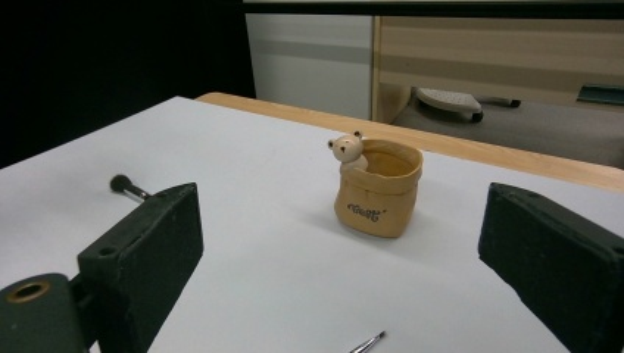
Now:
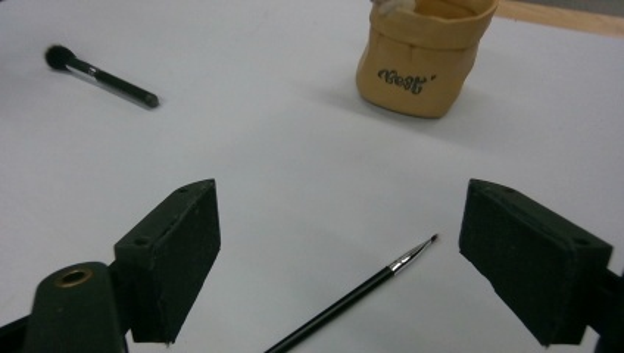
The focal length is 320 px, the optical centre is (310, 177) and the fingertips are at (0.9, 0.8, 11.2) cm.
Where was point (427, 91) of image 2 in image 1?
[382, 220]
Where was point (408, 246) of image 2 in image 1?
[362, 338]
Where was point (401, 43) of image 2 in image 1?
[359, 188]
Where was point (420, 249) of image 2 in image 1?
[370, 343]
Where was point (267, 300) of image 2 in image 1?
out of view
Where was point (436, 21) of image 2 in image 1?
[379, 177]
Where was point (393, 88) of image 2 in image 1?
[359, 217]
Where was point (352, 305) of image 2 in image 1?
out of view
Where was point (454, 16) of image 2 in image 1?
[391, 174]
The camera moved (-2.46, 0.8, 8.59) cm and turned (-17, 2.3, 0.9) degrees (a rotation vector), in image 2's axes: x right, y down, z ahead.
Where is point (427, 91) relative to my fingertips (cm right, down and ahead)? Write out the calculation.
In image 1: (382, 220)
Lens distortion: small
Without the rotation = (382, 220) rotated by (17, -2.3, -0.9) degrees = (369, 123)
Shift in x = 369 - 427 = -58 px
Pixels from centre = 369 - 310 = 59 px
Depth = (focal length · move right - pixels from centre · move ahead) / shift = (320 · (-2.46) - 59 · 8.59) / (-58) = (-787.2 - 506.81) / (-58) = -1294.01 / (-58) = 22.3 cm
Right of the camera = (x - centre x) · depth / focal length = (427 - 310) · 22.3 / 320 = 8.2 cm
Down from the camera = (y - centre y) · depth / focal length = (91 - 177) · 22.3 / 320 = -6.0 cm
From the fingertips = (right, down, depth) - fingertips = (8.2, -6.0, 22.3) - (0.9, 0.8, 11.2) = (7.3, -6.8, 11.1) cm
Between the fingers? no
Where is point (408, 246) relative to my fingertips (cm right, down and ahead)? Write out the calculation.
In image 1: (362, 338)
Lens distortion: small
Without the rotation = (362, 338) rotated by (17, -2.3, -0.9) degrees = (346, 231)
Shift in x = 346 - 408 = -62 px
Pixels from centre = 346 - 310 = 36 px
Depth = (focal length · move right - pixels from centre · move ahead) / shift = (320 · (-2.46) - 36 · 8.59) / (-62) = (-787.2 - 309.24) / (-62) = -1096.44 / (-62) = 17.7 cm
Right of the camera = (x - centre x) · depth / focal length = (408 - 310) · 17.7 / 320 = 5.4 cm
Down from the camera = (y - centre y) · depth / focal length = (246 - 177) · 17.7 / 320 = 3.8 cm
From the fingertips = (right, down, depth) - fingertips = (5.4, 3.8, 17.7) - (0.9, 0.8, 11.2) = (4.5, 3.0, 6.5) cm
Between the fingers? no
